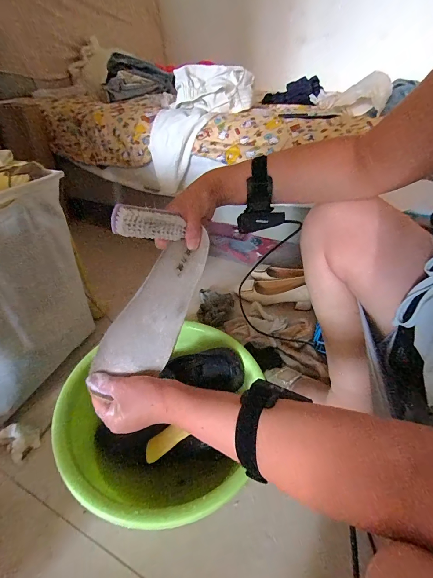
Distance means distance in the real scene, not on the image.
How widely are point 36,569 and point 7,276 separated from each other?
1.524 feet

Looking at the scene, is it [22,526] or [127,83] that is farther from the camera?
[127,83]

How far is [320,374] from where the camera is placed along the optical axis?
0.691 metres

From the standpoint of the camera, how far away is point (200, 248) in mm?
395

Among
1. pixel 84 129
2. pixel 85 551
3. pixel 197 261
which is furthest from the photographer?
pixel 84 129

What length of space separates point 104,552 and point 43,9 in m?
2.165

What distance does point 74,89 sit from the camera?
1.584 meters

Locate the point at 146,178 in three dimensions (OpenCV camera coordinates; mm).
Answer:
(-295, -461, 1159)

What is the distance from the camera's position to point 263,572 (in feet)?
1.464

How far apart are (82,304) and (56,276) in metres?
0.123

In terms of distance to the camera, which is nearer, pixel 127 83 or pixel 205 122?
pixel 205 122

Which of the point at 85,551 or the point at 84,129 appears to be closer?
the point at 85,551

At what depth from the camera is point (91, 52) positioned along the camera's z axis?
5.537ft

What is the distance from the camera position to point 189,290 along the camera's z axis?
0.387 metres

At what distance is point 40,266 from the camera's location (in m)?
0.562

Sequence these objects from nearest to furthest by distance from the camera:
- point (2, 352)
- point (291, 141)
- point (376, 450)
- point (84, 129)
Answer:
point (376, 450)
point (2, 352)
point (291, 141)
point (84, 129)

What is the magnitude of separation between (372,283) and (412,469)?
259 mm

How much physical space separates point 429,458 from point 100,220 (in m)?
1.268

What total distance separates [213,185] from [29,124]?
47.79 inches

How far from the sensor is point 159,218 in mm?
362

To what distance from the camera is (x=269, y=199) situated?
0.430m

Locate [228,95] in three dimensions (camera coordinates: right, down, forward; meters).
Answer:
(0.036, -0.654, 0.949)

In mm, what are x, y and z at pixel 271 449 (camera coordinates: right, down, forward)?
(46, 137, 255)
